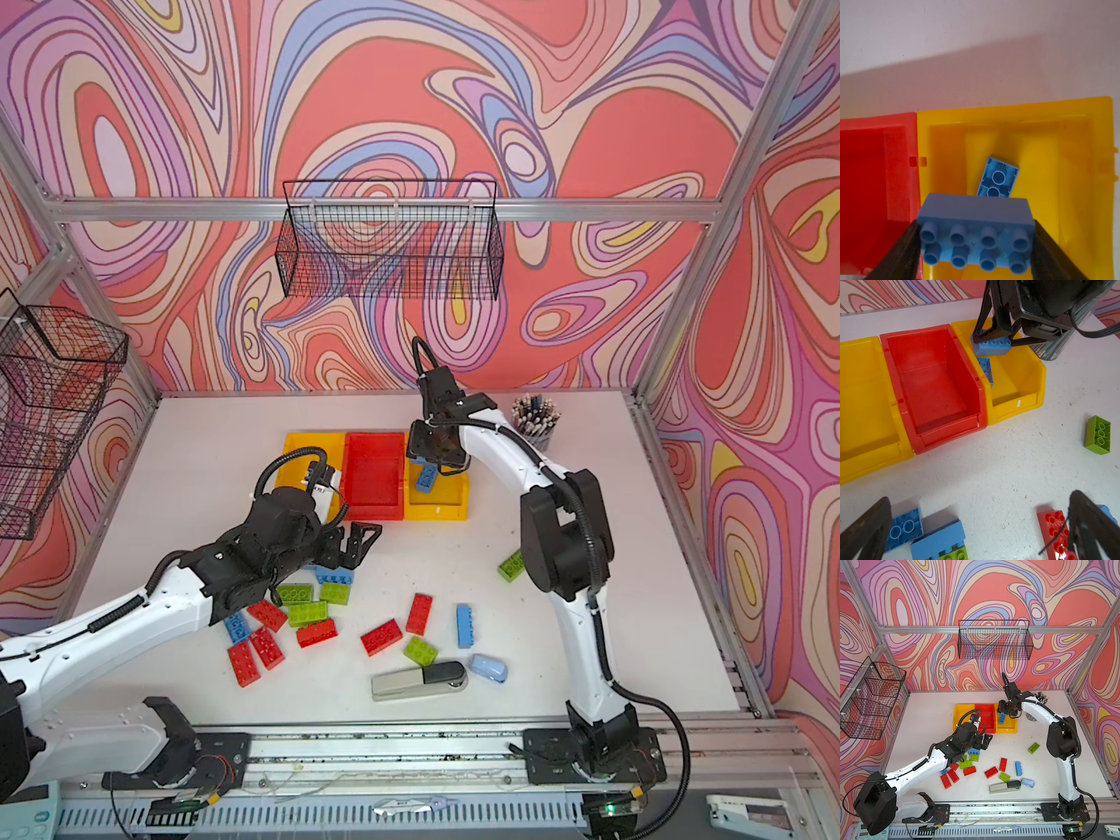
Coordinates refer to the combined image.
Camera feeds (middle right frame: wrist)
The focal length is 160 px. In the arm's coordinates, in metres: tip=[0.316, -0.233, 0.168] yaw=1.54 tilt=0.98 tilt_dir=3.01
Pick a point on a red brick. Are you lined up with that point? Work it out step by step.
Red brick: at (1053, 529)
Going straight down, the gripper lands at: (950, 509)
Error right in the picture ≈ 0.040 m
Error up in the picture ≈ -0.010 m
Picture right, in the arm's axes = (cos(yaw), sin(yaw)) = (cos(1.54), sin(1.54)) = (0.031, 1.000)
Picture up, in the arm's axes = (-sin(yaw), cos(yaw)) = (-1.000, 0.031)
Move = error right × picture right + error up × picture up = 0.040 × (0.031, 1.000) + (-0.010) × (-1.000, 0.031) = (0.011, 0.040) m
Goal = tip + move = (0.316, -0.233) + (0.011, 0.040) = (0.327, -0.193) m
Length of the move = √(0.011² + 0.040²) = 0.041 m
Lined up (within 0.02 m)? 0.041 ≥ 0.02, so no
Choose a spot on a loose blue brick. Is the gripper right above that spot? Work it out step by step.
Loose blue brick: at (906, 528)
Going straight down, the gripper lands at: (950, 509)
Error right in the picture ≈ -0.030 m
Error up in the picture ≈ -0.008 m
Picture right, in the arm's axes = (cos(yaw), sin(yaw)) = (cos(1.54), sin(1.54)) = (0.031, 1.000)
Picture up, in the arm's axes = (-sin(yaw), cos(yaw)) = (-1.000, 0.031)
Move = error right × picture right + error up × picture up = -0.030 × (0.031, 1.000) + (-0.008) × (-1.000, 0.031) = (0.007, -0.030) m
Goal = tip + move = (0.316, -0.233) + (0.007, -0.030) = (0.323, -0.263) m
Length of the move = √(0.007² + (-0.030)²) = 0.031 m
Lined up (within 0.02 m)? 0.031 ≥ 0.02, so no
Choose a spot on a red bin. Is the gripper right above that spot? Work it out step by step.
Red bin: at (935, 381)
Going straight down, the gripper lands at: (950, 509)
Error right in the picture ≈ -0.039 m
Error up in the picture ≈ 0.213 m
Picture right, in the arm's axes = (cos(yaw), sin(yaw)) = (cos(1.54), sin(1.54)) = (0.031, 1.000)
Picture up, in the arm's axes = (-sin(yaw), cos(yaw)) = (-1.000, 0.031)
Move = error right × picture right + error up × picture up = -0.039 × (0.031, 1.000) + 0.213 × (-1.000, 0.031) = (-0.214, -0.032) m
Goal = tip + move = (0.316, -0.233) + (-0.214, -0.032) = (0.102, -0.265) m
Length of the move = √((-0.214)² + (-0.032)²) = 0.216 m
Lined up (within 0.02 m)? 0.216 ≥ 0.02, so no
